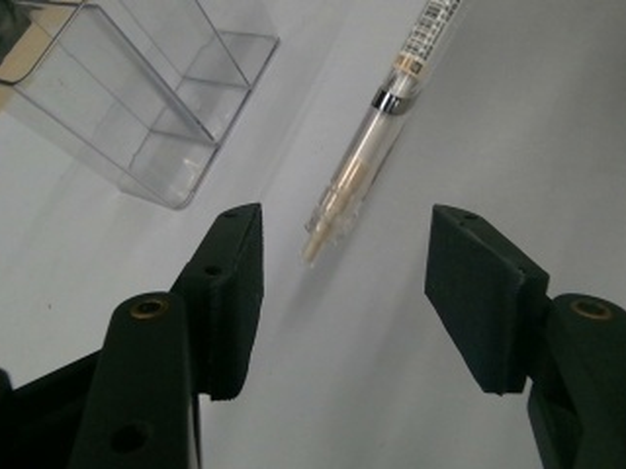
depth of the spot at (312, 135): 8.9 inches.
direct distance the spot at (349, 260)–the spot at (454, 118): 3.4 inches.
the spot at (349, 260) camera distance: 7.6 inches.
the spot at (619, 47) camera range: 7.6 inches.
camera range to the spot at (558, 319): 2.8 inches.
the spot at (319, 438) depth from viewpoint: 6.6 inches.
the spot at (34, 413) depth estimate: 2.5 inches.
